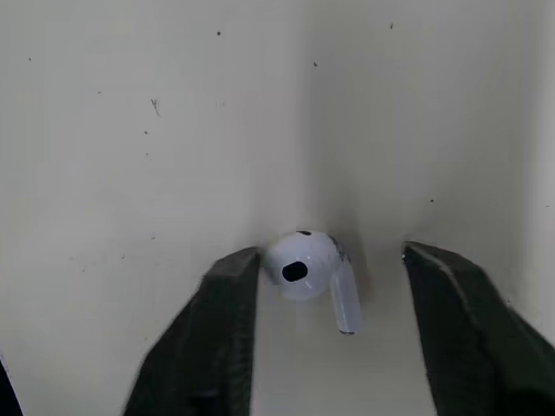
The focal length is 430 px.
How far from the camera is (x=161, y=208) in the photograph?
3.95 inches

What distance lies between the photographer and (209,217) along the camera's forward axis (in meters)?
0.101

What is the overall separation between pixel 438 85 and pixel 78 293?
0.098m

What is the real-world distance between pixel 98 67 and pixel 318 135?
48 mm

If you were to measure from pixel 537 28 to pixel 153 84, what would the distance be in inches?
3.12

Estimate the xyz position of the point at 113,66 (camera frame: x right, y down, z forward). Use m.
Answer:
(-0.034, -0.029, 0.091)

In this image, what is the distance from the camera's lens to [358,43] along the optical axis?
0.284 feet

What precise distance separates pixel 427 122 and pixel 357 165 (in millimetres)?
18

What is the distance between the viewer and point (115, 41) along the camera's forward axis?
8.9 cm

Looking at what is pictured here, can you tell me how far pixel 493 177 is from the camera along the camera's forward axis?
0.093 meters

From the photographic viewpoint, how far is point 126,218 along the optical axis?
10.2 cm

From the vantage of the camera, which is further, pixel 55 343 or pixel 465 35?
pixel 55 343

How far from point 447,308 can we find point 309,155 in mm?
43

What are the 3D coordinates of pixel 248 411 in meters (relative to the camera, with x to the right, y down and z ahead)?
(-0.006, 0.039, 0.082)

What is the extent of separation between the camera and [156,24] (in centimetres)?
8.8

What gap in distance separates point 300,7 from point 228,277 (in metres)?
0.055

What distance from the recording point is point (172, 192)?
0.099 metres

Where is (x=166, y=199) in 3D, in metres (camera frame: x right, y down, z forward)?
(-0.025, -0.002, 0.100)

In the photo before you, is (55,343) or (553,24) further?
(55,343)

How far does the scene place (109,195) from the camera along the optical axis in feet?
0.329
